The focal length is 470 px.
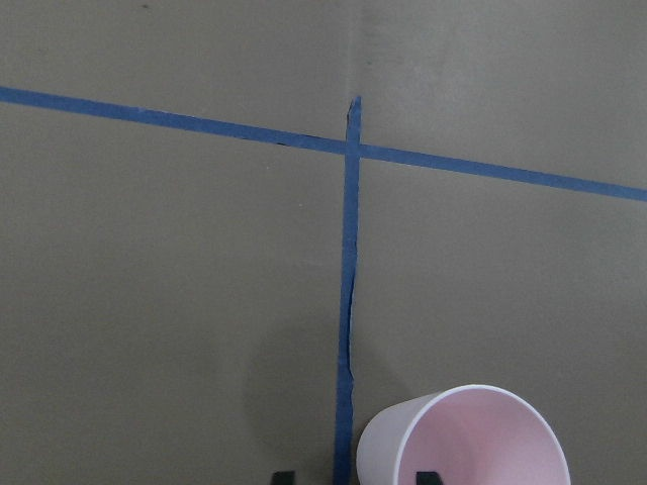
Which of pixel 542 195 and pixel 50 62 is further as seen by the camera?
pixel 542 195

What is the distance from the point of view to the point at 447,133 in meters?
0.326

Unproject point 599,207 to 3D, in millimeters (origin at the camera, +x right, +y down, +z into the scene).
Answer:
(199, -27, 339)

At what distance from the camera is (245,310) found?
261 mm

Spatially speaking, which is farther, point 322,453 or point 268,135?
point 268,135

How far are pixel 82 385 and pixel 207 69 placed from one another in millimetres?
198

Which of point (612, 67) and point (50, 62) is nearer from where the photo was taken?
point (50, 62)

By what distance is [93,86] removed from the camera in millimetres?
278

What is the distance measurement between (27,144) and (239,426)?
0.192 metres

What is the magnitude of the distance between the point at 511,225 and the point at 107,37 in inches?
11.20

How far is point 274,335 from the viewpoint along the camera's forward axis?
0.856ft

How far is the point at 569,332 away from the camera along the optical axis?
11.96 inches

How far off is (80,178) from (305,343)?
155mm

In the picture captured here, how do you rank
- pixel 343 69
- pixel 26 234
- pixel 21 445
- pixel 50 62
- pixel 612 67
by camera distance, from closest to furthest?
pixel 21 445
pixel 26 234
pixel 50 62
pixel 343 69
pixel 612 67

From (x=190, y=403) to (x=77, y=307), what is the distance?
0.077 m

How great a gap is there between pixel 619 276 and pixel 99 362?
33.2 centimetres

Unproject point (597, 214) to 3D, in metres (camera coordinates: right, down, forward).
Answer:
(0.196, -0.022, 0.336)

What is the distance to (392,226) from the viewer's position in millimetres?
296

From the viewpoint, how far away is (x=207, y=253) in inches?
10.44

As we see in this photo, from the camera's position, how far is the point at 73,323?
240 millimetres

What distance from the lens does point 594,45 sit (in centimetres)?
38.6

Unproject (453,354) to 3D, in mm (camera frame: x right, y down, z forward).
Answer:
(77, 65, 282)

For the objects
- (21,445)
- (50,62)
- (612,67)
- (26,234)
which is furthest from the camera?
(612,67)
